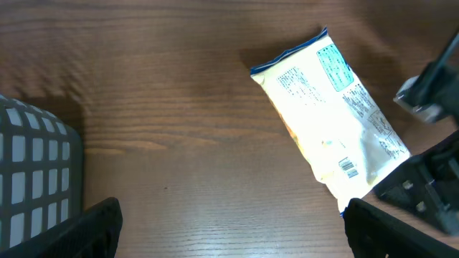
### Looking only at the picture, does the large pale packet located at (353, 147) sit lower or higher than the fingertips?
In the picture, the large pale packet located at (353, 147) appears higher than the fingertips.

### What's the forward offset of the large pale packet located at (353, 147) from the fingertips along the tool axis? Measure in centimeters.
The large pale packet located at (353, 147) is 18.5 centimeters ahead.

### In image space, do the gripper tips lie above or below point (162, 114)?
In the image, the gripper tips are below point (162, 114).

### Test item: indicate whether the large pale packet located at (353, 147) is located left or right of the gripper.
Right, judging by the image.

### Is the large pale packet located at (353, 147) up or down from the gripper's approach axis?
In the gripper's frame, pointing straight at the large pale packet located at (353, 147) requires the gripper to move down.

